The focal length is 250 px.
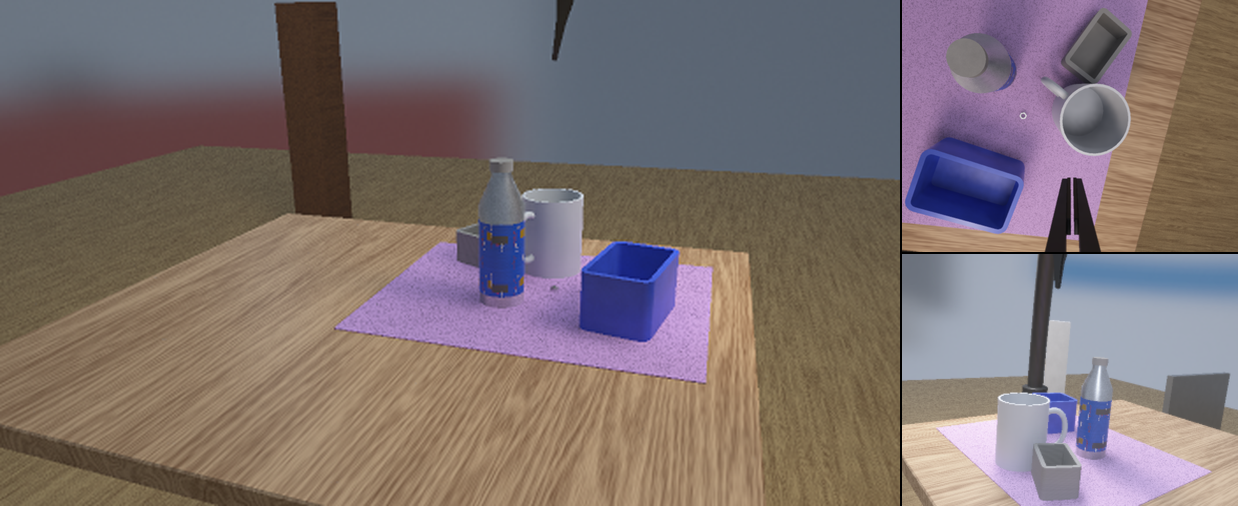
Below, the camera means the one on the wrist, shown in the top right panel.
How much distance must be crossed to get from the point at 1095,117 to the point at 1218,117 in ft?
3.760

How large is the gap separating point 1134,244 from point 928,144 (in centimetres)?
40.0

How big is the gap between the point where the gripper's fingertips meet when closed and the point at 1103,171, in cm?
34.0

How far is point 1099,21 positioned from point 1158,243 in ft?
4.405

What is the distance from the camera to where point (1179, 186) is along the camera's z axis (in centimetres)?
133.6

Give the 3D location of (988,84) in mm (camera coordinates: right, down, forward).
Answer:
(-79, -41, 246)

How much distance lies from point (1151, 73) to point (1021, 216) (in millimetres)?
324

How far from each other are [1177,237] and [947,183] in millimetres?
1361

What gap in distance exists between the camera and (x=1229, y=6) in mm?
1218

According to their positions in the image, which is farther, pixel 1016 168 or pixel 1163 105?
pixel 1163 105

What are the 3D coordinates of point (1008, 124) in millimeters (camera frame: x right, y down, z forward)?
(-97, -2, 400)

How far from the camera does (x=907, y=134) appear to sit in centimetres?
37.9

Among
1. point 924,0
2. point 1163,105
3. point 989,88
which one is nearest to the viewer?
point 989,88

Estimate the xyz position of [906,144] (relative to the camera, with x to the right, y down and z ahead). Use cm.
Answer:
(-24.6, 2.8, 38.1)

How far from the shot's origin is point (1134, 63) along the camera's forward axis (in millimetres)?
418

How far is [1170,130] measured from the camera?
1275 millimetres

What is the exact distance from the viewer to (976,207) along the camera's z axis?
1.244ft

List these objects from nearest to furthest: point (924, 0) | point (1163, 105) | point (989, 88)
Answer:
1. point (989, 88)
2. point (924, 0)
3. point (1163, 105)

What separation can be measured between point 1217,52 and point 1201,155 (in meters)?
0.524

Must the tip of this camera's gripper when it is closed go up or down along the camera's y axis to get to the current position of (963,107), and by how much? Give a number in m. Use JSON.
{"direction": "up", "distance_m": 0.052}

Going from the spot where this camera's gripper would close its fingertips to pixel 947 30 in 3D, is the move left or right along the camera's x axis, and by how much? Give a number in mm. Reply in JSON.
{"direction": "left", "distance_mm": 178}

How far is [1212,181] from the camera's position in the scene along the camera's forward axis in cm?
136.3

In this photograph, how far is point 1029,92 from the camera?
39.7 cm

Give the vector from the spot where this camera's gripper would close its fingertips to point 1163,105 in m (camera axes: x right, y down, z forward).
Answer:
(0.160, -0.060, 0.330)

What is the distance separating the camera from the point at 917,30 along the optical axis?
359mm

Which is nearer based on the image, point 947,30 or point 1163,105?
point 947,30

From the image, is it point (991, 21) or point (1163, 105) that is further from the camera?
point (1163, 105)
